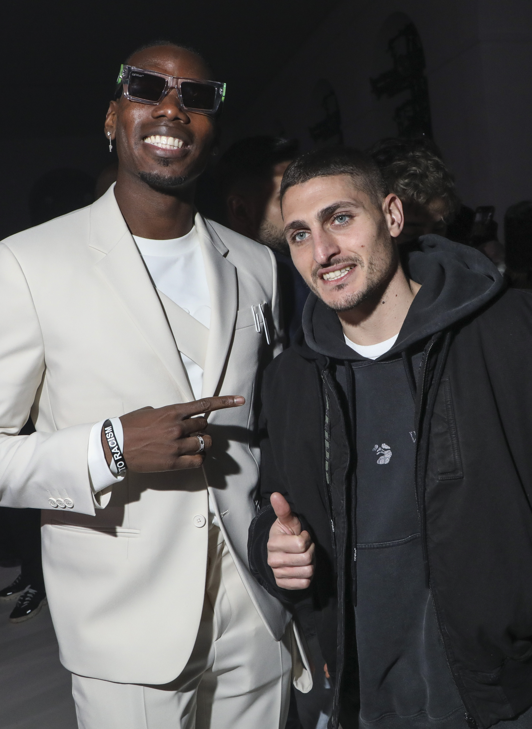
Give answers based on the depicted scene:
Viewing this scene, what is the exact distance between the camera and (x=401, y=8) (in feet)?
23.6

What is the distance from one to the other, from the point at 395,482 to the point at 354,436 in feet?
0.53

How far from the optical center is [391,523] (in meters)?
1.62

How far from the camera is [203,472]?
168 centimetres

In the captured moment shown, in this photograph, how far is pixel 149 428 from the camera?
1.48 metres

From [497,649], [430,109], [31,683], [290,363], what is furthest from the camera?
[430,109]

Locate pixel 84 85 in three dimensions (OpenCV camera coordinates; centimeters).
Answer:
(-293, -451, 991)

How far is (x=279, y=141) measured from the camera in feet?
9.57

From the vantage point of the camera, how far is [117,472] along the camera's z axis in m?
1.50

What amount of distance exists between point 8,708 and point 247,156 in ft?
9.92

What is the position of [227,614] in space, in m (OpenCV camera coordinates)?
(-0.11, 0.71, 1.73)

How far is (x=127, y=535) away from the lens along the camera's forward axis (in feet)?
5.32

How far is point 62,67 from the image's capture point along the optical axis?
9203 mm

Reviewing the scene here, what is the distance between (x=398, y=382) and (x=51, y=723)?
2.59 m

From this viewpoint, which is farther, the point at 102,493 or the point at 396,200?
the point at 396,200

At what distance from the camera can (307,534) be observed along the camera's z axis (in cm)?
157

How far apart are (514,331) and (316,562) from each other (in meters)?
0.81

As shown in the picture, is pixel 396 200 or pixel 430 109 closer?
pixel 396 200

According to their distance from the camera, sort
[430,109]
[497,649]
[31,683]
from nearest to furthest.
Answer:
[497,649]
[31,683]
[430,109]

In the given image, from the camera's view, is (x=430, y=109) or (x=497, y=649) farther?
(x=430, y=109)

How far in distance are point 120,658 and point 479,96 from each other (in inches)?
245

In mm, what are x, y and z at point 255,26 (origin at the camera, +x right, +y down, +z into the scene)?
(-157, -4959, 8984)

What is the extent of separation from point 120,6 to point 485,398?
8124 mm
